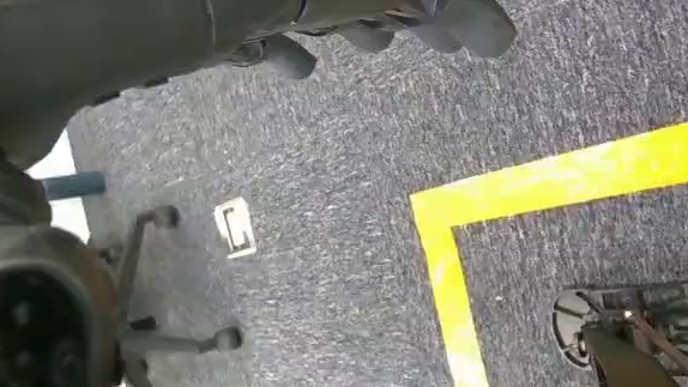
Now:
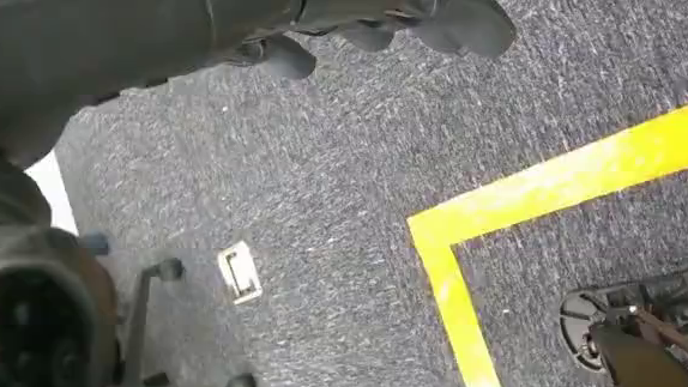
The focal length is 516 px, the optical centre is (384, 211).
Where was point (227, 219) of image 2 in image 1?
[227, 173]
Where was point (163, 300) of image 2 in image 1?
[156, 246]
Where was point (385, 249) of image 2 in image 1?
[384, 223]
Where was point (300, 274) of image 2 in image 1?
[296, 237]
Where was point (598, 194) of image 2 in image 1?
[608, 194]
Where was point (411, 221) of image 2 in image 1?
[414, 198]
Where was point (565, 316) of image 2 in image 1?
[558, 311]
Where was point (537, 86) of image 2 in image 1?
[560, 77]
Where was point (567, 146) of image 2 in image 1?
[583, 142]
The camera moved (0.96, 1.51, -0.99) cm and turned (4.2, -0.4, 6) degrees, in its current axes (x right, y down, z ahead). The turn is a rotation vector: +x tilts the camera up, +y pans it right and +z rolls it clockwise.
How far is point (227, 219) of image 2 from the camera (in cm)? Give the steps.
In image 1: (227, 173)
Lens distortion: small
With the camera's turn undone = (227, 173) rotated by (-4.2, 0.4, -6) degrees = (230, 227)
Parallax in y = 227 - 219 = 8 px, too small to triangulate
Depth ≈ 98.7 cm
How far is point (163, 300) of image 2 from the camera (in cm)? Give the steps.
In image 1: (156, 246)
Lens distortion: small
With the camera's turn undone = (156, 246) rotated by (-4.2, 0.4, -6) degrees = (165, 308)
Parallax in y = 308 - 300 = 8 px, too small to triangulate
Depth ≈ 119.3 cm
